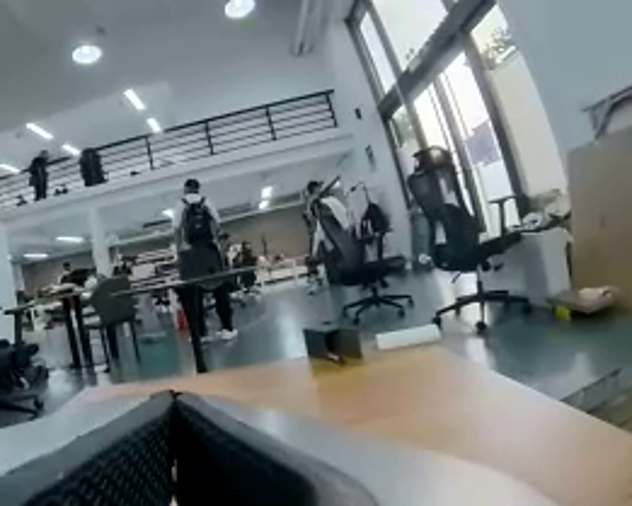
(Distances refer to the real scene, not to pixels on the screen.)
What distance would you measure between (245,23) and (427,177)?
5591 mm

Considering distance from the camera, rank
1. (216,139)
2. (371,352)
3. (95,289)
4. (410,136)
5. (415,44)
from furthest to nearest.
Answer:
(216,139)
(410,136)
(415,44)
(95,289)
(371,352)

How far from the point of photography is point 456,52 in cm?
392.4

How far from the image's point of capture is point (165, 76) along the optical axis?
6032mm

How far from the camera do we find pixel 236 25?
6.133 metres

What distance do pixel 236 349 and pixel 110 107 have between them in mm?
5800

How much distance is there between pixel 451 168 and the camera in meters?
2.588

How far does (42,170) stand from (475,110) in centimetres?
744.5

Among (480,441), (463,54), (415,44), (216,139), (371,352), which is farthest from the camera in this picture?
(216,139)

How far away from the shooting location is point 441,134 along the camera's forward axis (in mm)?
4721

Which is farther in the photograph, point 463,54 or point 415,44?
point 415,44

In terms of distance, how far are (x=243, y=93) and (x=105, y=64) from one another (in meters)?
2.782

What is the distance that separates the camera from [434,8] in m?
3.943

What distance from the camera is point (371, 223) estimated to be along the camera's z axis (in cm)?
550.6

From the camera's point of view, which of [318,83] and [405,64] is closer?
[405,64]

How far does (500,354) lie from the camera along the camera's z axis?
203.9 centimetres

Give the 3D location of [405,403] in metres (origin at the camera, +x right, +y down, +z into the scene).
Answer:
(0.177, 0.277, 0.699)

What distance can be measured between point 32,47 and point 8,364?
6237mm

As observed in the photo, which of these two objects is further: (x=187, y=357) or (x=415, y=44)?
(x=415, y=44)

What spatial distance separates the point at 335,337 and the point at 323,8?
642.5 centimetres

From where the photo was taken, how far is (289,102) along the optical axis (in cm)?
676.0

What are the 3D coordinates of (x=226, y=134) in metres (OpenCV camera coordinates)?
(-1.615, -2.271, 6.598)

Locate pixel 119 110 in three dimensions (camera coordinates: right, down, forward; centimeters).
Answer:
(-374.9, -288.8, 615.3)
